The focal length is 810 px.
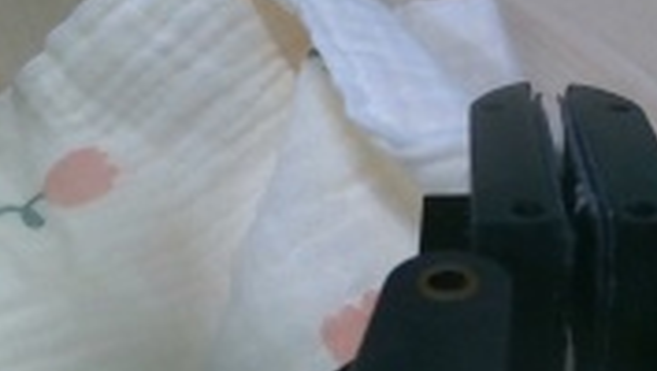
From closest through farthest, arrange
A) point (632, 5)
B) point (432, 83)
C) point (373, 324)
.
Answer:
point (373, 324)
point (432, 83)
point (632, 5)

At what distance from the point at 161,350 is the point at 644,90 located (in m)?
0.11

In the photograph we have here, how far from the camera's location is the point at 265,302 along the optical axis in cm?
14.0

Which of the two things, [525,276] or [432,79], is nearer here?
[525,276]

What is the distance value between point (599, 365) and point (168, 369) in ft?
0.29

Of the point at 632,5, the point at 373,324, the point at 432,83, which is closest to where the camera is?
the point at 373,324

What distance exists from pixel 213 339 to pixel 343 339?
0.107ft

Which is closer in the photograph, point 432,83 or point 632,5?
point 432,83

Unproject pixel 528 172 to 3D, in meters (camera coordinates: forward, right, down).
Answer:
(0.083, 0.021, -0.001)

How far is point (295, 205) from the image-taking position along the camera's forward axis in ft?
0.48

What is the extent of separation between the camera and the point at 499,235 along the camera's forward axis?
0.08 m

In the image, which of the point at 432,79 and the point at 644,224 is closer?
the point at 644,224

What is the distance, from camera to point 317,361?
12.5 centimetres

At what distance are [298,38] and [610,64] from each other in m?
0.07

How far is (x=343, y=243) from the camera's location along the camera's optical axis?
0.14m

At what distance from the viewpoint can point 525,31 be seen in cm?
18.8

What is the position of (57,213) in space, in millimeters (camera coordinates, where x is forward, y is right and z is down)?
(164, -49, 5)

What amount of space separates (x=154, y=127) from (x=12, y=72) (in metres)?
0.09

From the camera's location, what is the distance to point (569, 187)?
0.09 metres

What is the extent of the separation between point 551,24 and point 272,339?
0.335ft

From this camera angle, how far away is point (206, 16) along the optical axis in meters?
0.17

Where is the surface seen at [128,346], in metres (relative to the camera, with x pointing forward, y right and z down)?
(0.146, -0.032, 0.026)

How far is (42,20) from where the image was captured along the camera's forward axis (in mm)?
249
